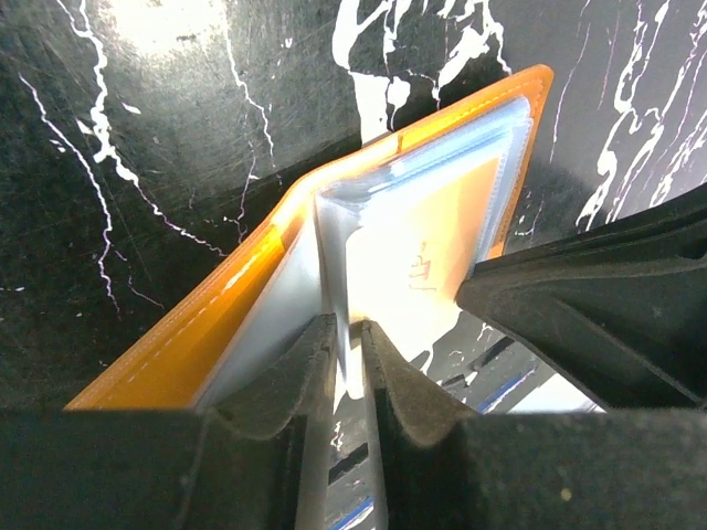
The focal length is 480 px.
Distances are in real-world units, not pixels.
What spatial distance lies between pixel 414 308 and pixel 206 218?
0.083m

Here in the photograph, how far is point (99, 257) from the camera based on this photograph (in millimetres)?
97

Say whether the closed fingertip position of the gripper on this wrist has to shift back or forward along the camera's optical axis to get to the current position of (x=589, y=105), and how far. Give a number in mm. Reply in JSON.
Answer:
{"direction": "forward", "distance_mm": 40}

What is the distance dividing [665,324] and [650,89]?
13.4 centimetres

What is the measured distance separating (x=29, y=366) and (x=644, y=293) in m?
0.158

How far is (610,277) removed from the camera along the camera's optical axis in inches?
5.43

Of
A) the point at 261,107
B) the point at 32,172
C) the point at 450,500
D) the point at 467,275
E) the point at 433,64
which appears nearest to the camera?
the point at 450,500

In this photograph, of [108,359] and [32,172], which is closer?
[32,172]

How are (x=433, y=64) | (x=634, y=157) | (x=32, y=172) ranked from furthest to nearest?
(x=634, y=157) → (x=433, y=64) → (x=32, y=172)

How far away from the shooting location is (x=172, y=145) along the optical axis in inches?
3.64

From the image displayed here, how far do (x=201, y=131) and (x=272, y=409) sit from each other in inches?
2.18

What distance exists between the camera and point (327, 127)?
114 millimetres

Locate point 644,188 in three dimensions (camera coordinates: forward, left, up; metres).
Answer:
(0.300, -0.184, 0.048)

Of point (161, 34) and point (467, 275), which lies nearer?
point (161, 34)

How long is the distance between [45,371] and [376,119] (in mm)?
97

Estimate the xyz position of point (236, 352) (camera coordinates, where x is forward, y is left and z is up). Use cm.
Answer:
(12.1, 3.0, -2.2)

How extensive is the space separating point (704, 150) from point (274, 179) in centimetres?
35.5

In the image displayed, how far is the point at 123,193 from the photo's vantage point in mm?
92

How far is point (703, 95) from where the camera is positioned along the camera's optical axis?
26.8cm

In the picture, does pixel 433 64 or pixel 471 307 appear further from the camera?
pixel 471 307

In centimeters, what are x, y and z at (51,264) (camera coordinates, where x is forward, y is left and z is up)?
(9.1, 5.8, 0.0)

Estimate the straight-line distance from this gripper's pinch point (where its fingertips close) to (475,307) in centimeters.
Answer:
5.4

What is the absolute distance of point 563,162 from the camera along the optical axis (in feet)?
0.672

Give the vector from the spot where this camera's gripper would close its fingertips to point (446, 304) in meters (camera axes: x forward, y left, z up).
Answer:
(0.029, -0.037, 0.005)

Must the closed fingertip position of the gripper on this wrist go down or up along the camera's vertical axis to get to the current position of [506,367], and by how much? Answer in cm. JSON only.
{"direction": "down", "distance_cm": 5.4}

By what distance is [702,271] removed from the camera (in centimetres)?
12.4

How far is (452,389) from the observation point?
0.301 m
